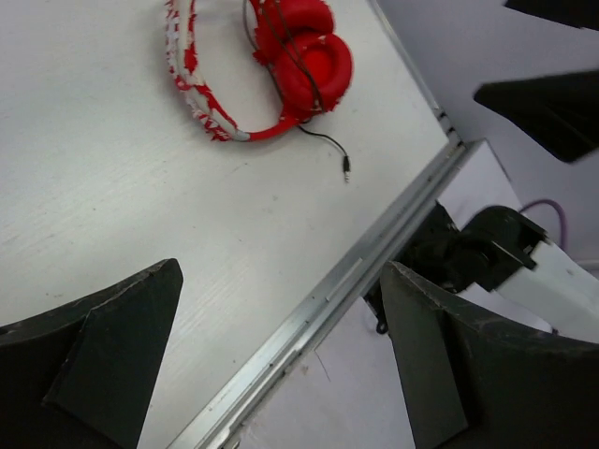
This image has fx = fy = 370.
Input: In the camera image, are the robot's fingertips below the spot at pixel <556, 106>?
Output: Yes.
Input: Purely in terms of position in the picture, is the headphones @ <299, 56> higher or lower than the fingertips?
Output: In the picture, the headphones @ <299, 56> appears higher than the fingertips.
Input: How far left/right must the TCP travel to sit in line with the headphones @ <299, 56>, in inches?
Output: Approximately 0.4 in to the right.
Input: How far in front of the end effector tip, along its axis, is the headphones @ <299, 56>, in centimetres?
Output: 30.3 cm from the fingertips.
